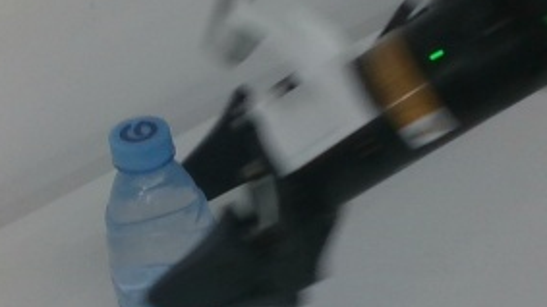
Looking at the spot at (57, 306) and the bottle at (157, 230), the one further back is the spot at (57, 306).
The distance from the bottle at (157, 230) to the spot at (372, 141) is 13.4 centimetres.
The segment joining the spot at (484, 211) and the spot at (167, 215) has a length of 26.5 centimetres.
Depth comparison of the spot at (60, 147) and the spot at (484, 211): the farther is the spot at (60, 147).
From the spot at (64, 58) to the spot at (499, 223) it is 35.8 centimetres.
Between the spot at (57, 306) and the spot at (60, 147), the distance is 17.6 centimetres.
